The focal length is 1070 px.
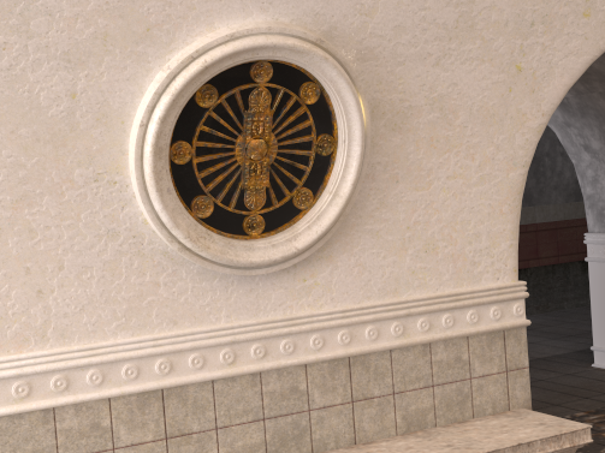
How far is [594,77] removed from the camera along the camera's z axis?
846 centimetres

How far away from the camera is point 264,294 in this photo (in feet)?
17.6

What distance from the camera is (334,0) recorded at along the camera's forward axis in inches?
198

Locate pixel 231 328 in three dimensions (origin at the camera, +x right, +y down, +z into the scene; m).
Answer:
(-0.34, 0.50, 5.29)

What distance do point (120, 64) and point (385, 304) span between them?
6.20 feet

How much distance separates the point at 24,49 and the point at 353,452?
2510 mm

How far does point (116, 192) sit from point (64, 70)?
614mm

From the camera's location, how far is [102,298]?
5.02 meters

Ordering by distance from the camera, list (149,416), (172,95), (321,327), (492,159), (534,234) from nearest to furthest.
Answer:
(172,95), (149,416), (321,327), (492,159), (534,234)

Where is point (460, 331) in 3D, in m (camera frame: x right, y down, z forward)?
(0.87, 0.58, 5.86)

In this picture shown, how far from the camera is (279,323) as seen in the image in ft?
17.7

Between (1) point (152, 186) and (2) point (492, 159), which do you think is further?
(2) point (492, 159)

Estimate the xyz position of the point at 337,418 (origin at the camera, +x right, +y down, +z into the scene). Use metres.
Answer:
(0.18, 1.00, 5.55)

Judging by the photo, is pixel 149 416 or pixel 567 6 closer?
pixel 149 416

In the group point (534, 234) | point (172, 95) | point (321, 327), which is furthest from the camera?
point (534, 234)

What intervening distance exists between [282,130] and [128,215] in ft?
3.44

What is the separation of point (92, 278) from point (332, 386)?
54.0 inches

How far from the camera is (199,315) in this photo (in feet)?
17.2

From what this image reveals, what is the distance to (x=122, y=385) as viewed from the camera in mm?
5069

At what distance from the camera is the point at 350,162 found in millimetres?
5364

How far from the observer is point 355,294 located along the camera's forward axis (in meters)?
5.59

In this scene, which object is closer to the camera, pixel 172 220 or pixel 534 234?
pixel 172 220

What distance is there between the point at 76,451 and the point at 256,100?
5.92ft
